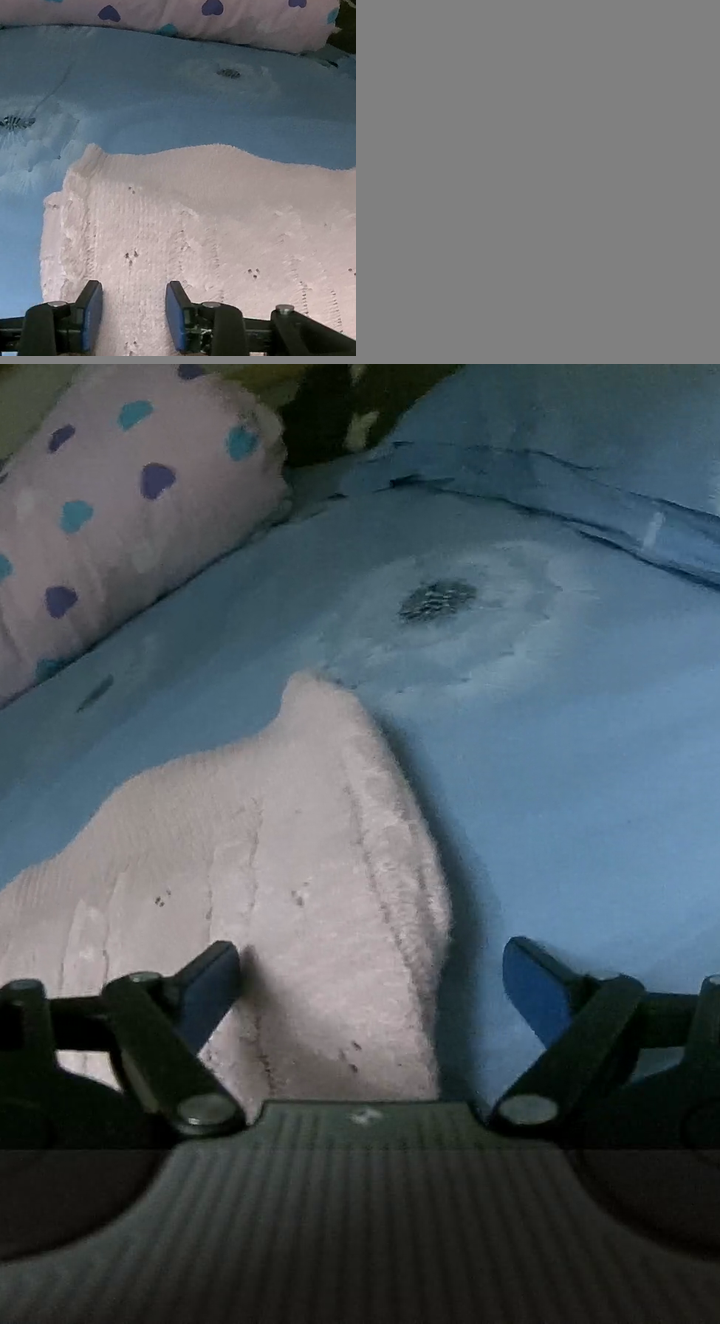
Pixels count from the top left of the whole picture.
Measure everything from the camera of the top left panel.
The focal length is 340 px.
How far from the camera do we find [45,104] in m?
0.362

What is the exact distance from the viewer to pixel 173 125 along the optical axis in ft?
1.185

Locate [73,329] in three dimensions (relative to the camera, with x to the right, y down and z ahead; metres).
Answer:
(-0.032, 0.048, 0.095)

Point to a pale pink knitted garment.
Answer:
(246,234)

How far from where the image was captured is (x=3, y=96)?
371 millimetres

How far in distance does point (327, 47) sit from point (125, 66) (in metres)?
0.711

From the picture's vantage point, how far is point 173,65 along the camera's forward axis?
1.710 feet

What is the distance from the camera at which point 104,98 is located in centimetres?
39.1

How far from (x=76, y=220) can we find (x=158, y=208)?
50 millimetres

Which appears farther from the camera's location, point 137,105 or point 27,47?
point 27,47

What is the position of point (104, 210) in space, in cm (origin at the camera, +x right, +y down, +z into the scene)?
(-4.3, 1.9, 19.4)

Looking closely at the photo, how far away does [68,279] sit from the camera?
157 mm

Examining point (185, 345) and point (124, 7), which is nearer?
point (185, 345)

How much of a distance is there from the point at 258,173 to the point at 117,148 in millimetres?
133

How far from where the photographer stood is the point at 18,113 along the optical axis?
13.43 inches

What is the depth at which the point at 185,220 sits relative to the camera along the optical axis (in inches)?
7.96

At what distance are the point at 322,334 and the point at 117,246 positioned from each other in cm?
12.0

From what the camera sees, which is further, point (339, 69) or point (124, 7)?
point (339, 69)
